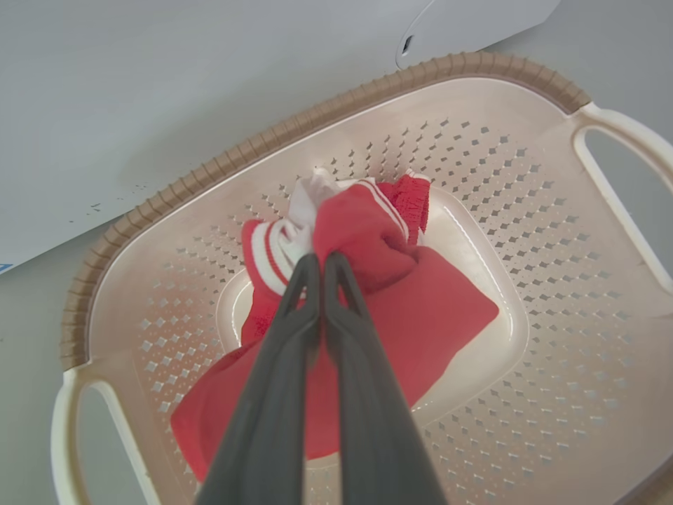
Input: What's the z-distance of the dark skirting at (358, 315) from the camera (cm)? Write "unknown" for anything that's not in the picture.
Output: unknown
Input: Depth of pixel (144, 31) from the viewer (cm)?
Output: Around 14.7 cm
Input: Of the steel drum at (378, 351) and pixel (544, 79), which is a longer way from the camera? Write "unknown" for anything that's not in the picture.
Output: unknown
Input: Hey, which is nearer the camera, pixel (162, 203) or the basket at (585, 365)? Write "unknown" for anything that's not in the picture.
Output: Pixel (162, 203)
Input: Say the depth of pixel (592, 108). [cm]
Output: Around 18.0 cm
